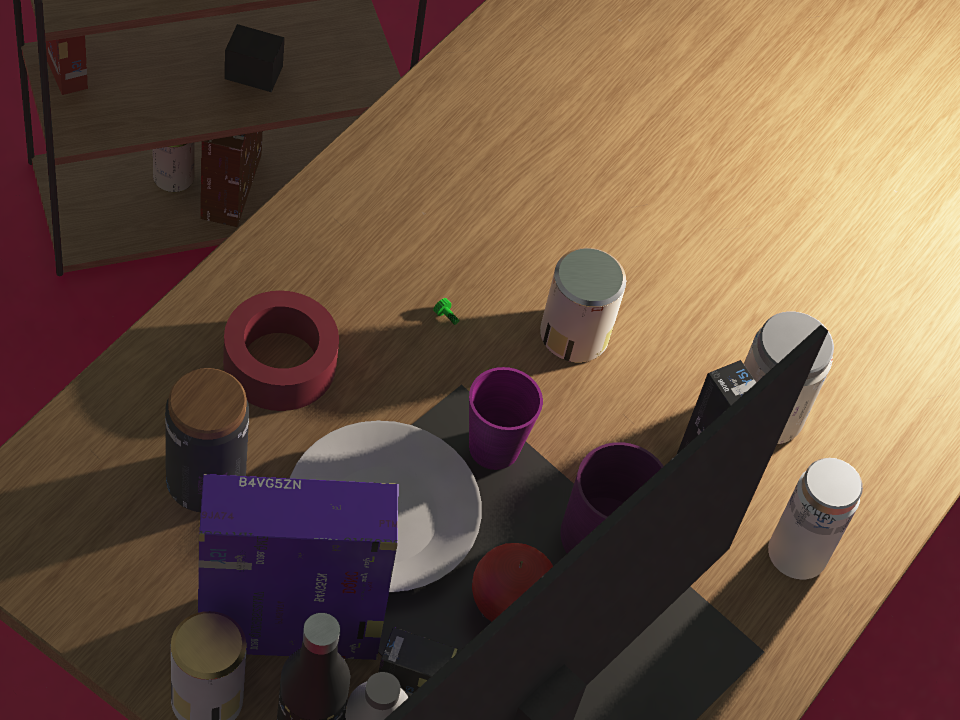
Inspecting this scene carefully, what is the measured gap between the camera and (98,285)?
327.1 centimetres

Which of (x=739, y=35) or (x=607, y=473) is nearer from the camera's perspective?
(x=607, y=473)

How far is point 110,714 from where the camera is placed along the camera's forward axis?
2.879 metres

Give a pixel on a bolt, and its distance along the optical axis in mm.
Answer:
[445, 310], 2199 mm

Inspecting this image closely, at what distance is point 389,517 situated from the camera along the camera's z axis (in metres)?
1.803

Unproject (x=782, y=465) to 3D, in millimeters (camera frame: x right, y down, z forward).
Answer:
(312, 109, 2158)

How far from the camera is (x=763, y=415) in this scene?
5.427ft

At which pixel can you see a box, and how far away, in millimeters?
(298,558), 1810 millimeters

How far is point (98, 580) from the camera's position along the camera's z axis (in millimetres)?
1992

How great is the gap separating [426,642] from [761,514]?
0.406 m

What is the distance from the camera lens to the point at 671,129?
2.394 m

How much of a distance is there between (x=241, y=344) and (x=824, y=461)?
58.9 cm

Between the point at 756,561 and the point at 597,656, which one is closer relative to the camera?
the point at 597,656

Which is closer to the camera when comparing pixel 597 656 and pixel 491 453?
pixel 597 656

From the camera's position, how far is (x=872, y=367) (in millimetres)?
2241

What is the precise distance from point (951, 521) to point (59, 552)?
1.658 metres

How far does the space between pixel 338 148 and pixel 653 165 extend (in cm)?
35.5

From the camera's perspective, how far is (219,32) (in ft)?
10.547

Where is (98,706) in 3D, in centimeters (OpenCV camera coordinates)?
(-52.6, 47.7, 288.4)
